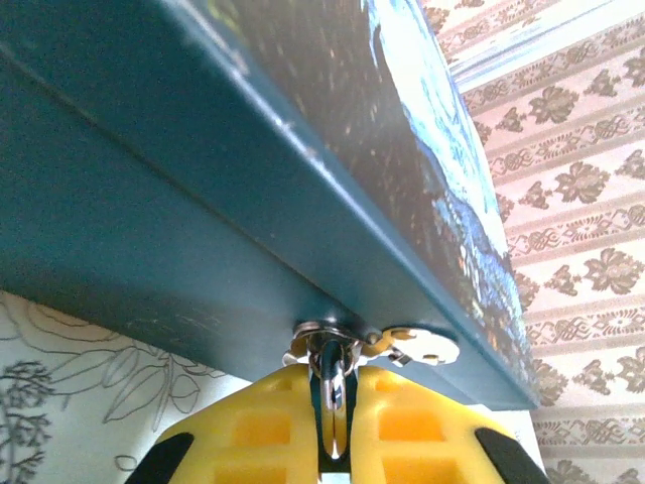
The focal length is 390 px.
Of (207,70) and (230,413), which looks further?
(230,413)

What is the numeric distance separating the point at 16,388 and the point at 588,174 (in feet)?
2.337

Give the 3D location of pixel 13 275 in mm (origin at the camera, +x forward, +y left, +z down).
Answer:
(63, 51, 5)

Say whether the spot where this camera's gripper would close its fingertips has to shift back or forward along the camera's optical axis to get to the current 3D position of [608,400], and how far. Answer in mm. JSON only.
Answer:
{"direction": "forward", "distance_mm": 447}

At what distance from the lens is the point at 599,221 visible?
0.582 m

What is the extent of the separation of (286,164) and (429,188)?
0.043m

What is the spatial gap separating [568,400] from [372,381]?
624 millimetres

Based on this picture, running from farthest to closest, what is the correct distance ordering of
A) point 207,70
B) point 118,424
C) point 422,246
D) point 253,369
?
point 253,369
point 118,424
point 422,246
point 207,70

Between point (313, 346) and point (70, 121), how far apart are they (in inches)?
2.26

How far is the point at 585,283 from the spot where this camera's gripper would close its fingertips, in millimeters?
619

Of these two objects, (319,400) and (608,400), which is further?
(608,400)

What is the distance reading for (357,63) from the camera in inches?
2.26

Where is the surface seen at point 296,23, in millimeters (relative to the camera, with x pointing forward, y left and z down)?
(43, 3, -24)

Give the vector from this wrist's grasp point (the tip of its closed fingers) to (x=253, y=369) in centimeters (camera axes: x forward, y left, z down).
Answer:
(1.7, 2.2, 0.2)

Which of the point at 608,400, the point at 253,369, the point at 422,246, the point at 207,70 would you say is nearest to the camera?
the point at 207,70

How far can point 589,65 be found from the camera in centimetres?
62.2

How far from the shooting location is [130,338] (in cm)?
9.4

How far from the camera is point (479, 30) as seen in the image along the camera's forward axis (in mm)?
641

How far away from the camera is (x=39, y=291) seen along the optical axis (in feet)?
0.246

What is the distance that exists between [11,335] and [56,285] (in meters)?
0.021

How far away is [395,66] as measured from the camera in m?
0.078

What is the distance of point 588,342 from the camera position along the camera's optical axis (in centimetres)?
56.4

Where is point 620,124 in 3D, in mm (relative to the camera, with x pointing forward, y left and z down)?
(587, -445, -178)

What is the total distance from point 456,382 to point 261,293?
73 millimetres

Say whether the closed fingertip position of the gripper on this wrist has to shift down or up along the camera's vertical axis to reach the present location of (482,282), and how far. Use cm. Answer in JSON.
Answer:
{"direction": "up", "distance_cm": 2.4}

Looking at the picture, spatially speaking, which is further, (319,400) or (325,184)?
(319,400)

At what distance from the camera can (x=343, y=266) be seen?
55 mm
